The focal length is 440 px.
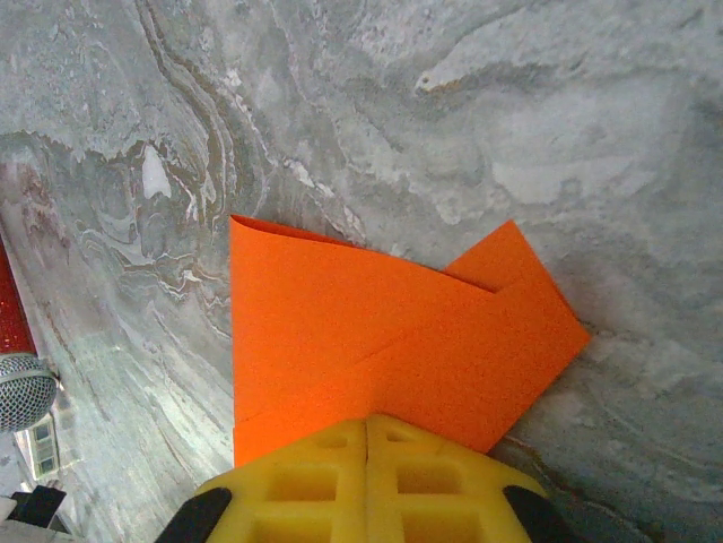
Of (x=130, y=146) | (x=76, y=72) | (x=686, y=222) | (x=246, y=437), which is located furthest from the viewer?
(x=76, y=72)

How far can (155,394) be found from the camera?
18.4cm

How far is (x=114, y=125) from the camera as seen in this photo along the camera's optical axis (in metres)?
0.164

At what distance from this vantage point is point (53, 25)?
0.190 m

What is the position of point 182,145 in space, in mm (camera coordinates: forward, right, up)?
(131, -54, 38)

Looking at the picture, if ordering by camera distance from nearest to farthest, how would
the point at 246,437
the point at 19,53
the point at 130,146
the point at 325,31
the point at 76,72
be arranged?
the point at 325,31 → the point at 246,437 → the point at 130,146 → the point at 76,72 → the point at 19,53

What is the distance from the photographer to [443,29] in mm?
68

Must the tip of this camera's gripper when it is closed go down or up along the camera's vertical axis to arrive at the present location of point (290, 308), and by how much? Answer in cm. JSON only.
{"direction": "up", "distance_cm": 2.7}

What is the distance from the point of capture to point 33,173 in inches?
10.24

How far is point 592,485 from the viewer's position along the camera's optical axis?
0.065 meters

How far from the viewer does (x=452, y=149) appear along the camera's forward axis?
0.233ft

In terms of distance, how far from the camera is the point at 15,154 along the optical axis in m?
0.283

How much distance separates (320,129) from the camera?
9.1cm

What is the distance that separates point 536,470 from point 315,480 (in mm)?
36

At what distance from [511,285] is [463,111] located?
0.092 feet

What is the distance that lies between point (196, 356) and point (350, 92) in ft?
0.353

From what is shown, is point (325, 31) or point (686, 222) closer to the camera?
point (686, 222)

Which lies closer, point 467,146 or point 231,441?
point 467,146

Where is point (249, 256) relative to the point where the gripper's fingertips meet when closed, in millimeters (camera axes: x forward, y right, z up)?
(20, -30, 39)

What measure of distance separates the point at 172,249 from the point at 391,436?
104mm

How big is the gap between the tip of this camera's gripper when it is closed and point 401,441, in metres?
0.015

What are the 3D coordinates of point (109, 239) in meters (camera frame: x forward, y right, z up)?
(0.190, -0.110, 0.014)

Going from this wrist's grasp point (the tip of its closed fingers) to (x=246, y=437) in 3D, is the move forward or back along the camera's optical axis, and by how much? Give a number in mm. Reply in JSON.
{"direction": "forward", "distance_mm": 37}

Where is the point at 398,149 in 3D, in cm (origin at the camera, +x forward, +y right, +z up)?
(7.8, 0.6, 2.2)

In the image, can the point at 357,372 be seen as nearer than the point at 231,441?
Yes

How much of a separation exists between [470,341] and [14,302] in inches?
14.75
